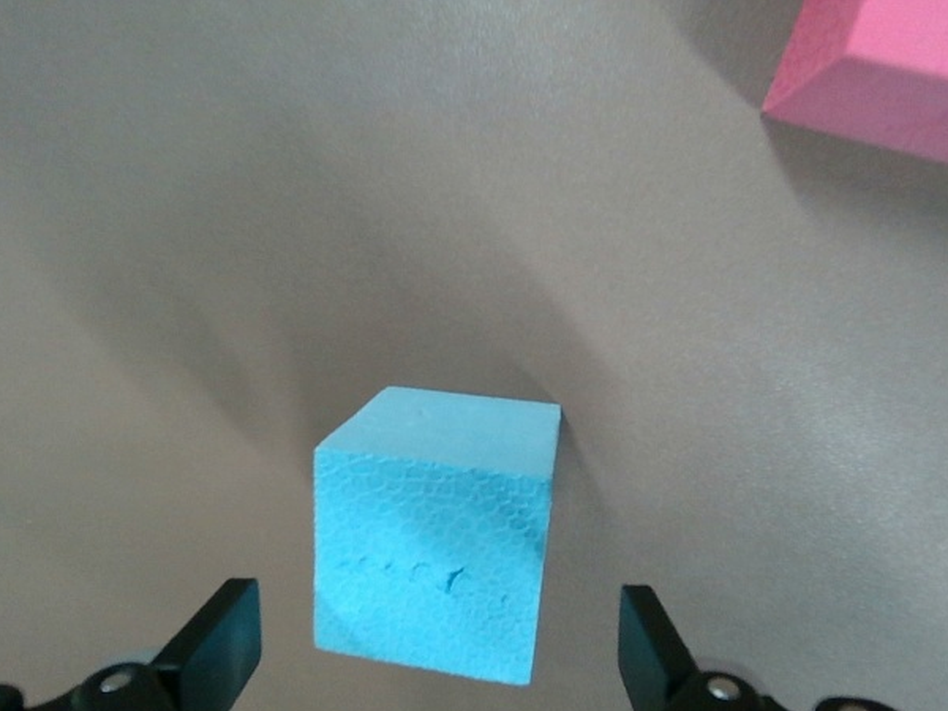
Suppose the pink block located at (876, 70) gets towed away from the light blue block located at (433, 481). Which side of the pink block located at (876, 70) is at the front, left or right?
right
Would 'it's to the left of the pink block located at (876, 70)' be a correct hint for locating the light blue block located at (433, 481) in this photo?
yes
Zoomed in at the bottom of this image and scrolling up, which of the pink block located at (876, 70) or the light blue block located at (433, 481) comes into view first?
the light blue block
